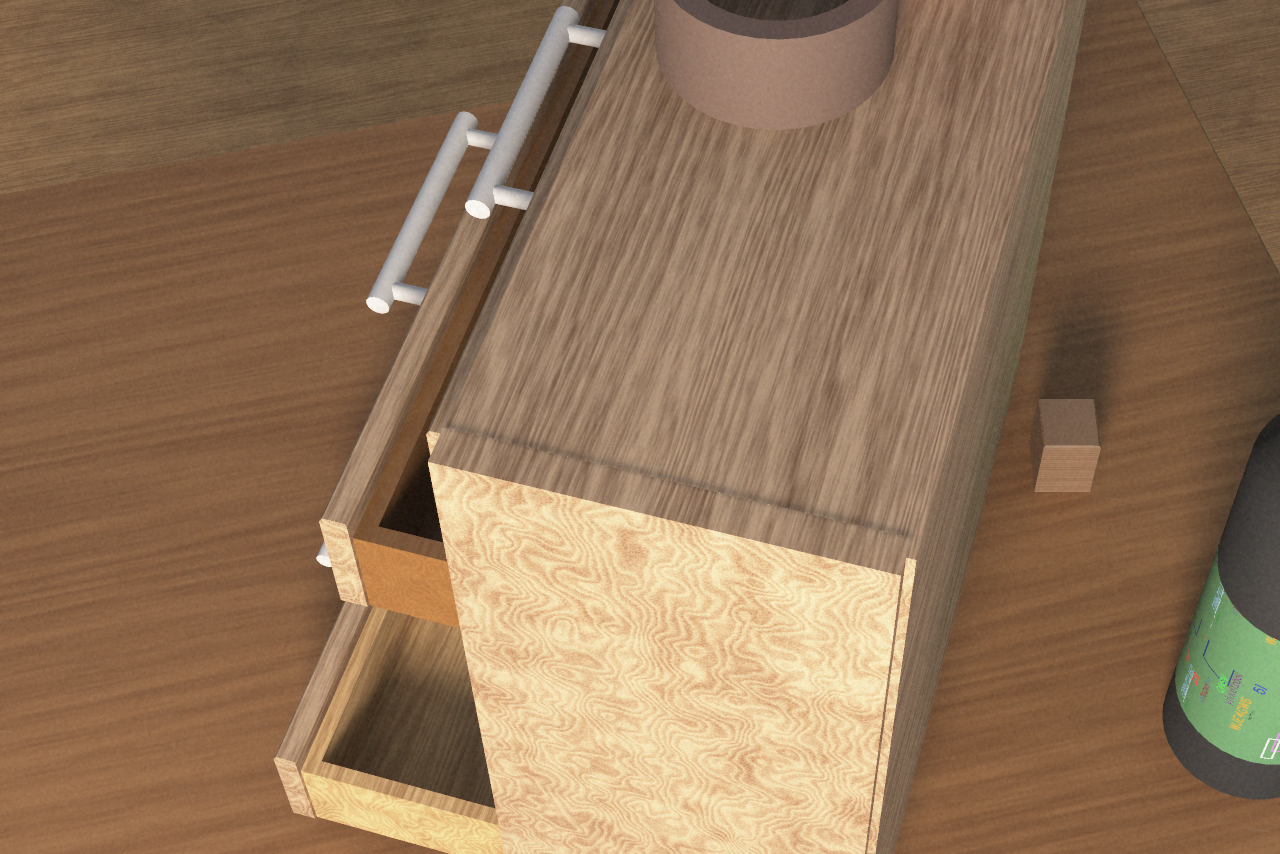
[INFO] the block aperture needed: 0.041 m
